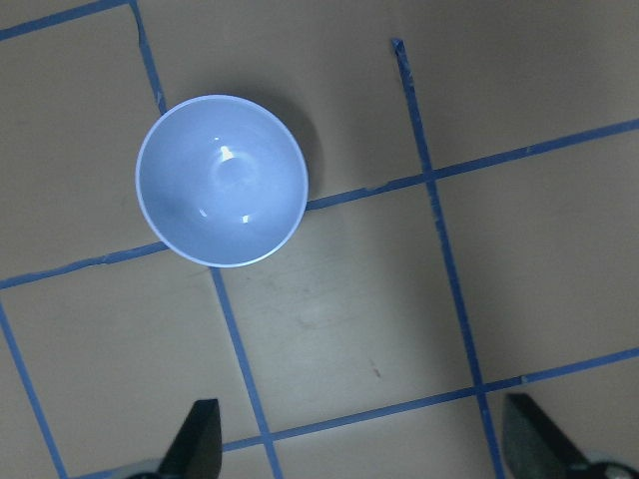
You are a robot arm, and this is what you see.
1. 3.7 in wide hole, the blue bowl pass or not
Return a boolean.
False
